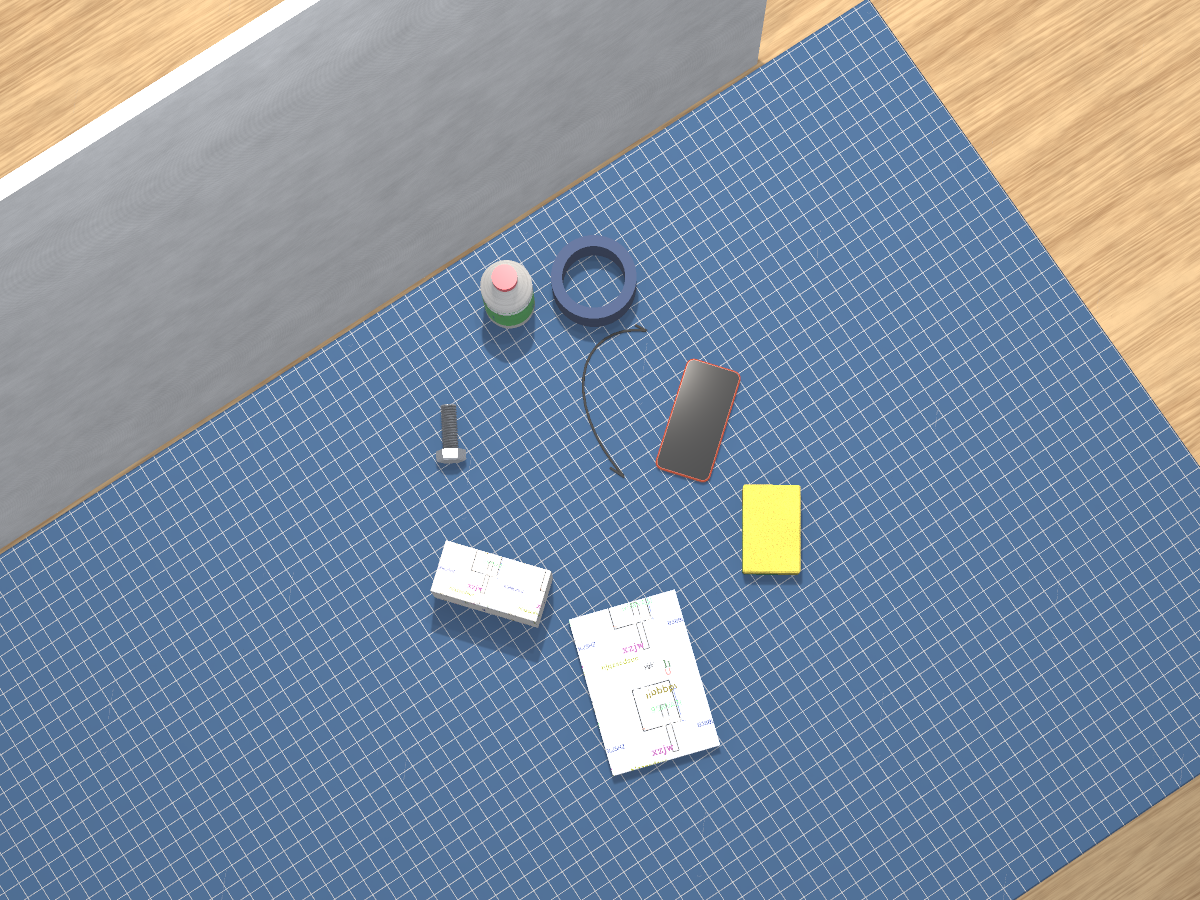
(1) Determine whether the bottle seen at x=507, y=294 is positioned at a distance of less than 4 meters from the camera. Return a boolean.
Solution: true
(2) What depth does the camera see the sponge seen at x=771, y=529 at? Report lengths in meters.
Solution: 3.15
(3) How far does the camera sit from pixel x=1076, y=243? Report lengths in meters.
Solution: 4.04
(4) What is the Euclidean distance between the sponge seen at x=771, y=529 and the bottle seen at x=507, y=294? Report lengths in meters.
Solution: 0.42
(5) How far from the camera would you say pixel x=593, y=309 is? Report lengths in meters.
Solution: 3.18
(6) What's the camera depth reading for pixel x=208, y=514? Report lengths in meters.
Solution: 3.19
